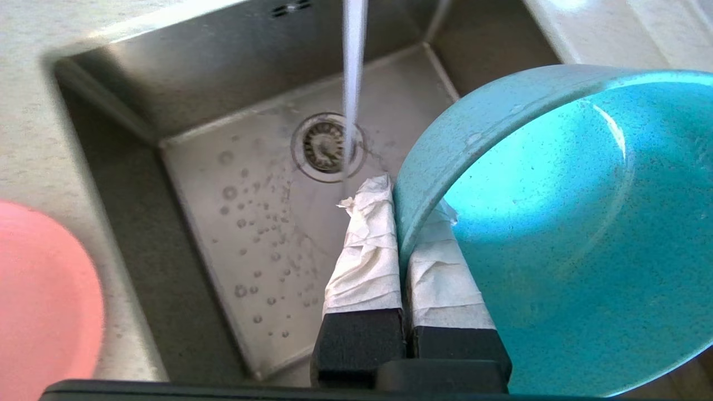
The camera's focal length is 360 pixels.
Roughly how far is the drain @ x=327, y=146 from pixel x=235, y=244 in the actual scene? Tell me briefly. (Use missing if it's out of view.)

~206mm

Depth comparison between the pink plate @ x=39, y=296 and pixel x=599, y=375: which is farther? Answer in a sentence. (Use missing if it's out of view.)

It's the pink plate @ x=39, y=296.

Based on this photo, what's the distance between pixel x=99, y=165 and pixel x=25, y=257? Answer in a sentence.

I get 105mm.

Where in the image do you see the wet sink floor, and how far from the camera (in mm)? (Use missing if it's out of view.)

x=250, y=223, 540mm

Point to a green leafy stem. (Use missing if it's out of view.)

missing

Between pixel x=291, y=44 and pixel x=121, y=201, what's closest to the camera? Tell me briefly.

Pixel x=121, y=201.

